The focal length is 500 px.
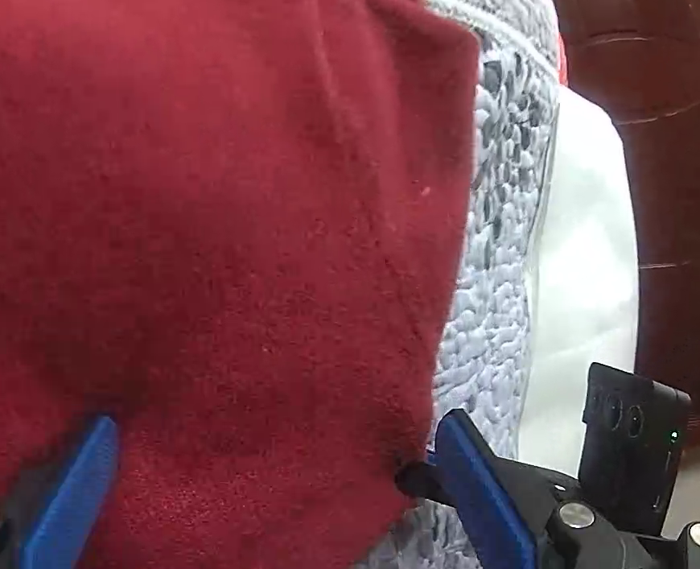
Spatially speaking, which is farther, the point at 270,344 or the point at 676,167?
the point at 676,167

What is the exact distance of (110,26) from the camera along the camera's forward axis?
0.311ft

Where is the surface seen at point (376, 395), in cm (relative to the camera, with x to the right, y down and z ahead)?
(1.1, 4.2, 18.5)

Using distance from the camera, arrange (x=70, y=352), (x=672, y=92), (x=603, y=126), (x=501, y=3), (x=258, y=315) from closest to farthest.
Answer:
(x=70, y=352) → (x=258, y=315) → (x=501, y=3) → (x=603, y=126) → (x=672, y=92)

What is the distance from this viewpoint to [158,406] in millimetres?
123

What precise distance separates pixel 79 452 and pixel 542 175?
0.442 meters

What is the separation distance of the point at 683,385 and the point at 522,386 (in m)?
0.902

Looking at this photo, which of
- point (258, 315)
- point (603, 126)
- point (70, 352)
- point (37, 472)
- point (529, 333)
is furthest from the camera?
point (603, 126)

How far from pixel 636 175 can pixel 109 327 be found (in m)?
1.181

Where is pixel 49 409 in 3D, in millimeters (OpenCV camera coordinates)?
(-70, 30, 98)

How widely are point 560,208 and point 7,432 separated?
0.516 m

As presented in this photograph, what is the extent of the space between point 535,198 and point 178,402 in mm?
396

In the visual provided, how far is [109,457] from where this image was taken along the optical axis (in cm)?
10.1

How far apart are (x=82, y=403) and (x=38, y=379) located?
0.56 inches

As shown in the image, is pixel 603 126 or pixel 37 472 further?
pixel 603 126

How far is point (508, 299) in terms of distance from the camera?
0.393m

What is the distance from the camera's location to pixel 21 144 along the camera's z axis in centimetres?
8.3

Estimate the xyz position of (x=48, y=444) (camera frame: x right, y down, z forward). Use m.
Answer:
(-0.069, 0.038, 0.095)

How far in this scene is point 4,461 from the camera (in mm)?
85

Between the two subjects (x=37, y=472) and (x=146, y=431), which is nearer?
(x=37, y=472)

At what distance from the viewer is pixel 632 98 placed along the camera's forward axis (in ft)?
3.100

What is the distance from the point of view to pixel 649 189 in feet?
3.243

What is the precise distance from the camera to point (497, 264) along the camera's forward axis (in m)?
0.363
